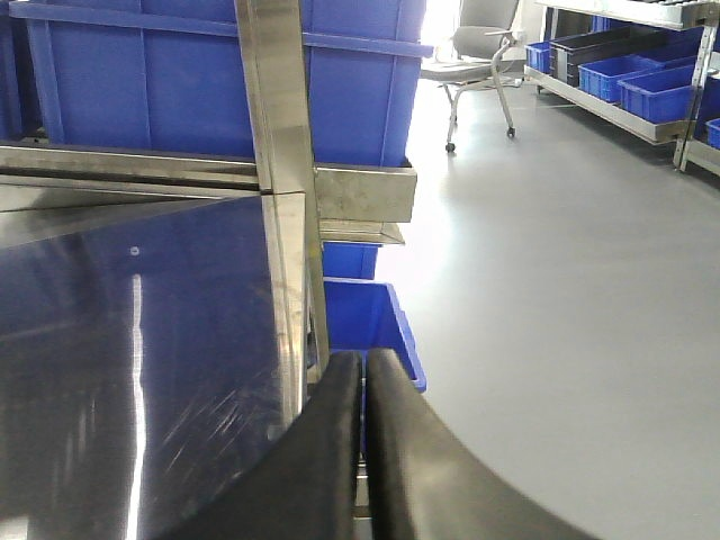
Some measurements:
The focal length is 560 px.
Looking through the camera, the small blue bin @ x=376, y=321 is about one hundred thirty centimetres away.
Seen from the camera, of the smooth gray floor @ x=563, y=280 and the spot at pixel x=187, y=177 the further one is the smooth gray floor @ x=563, y=280.
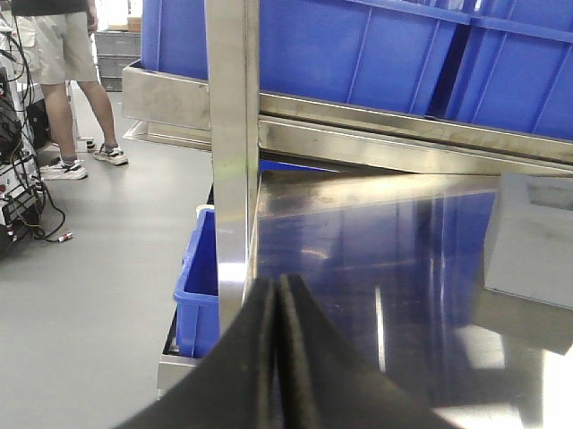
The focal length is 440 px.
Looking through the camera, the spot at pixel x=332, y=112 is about sixty-five centimetres away.
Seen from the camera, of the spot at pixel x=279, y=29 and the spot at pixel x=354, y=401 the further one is the spot at pixel x=279, y=29.
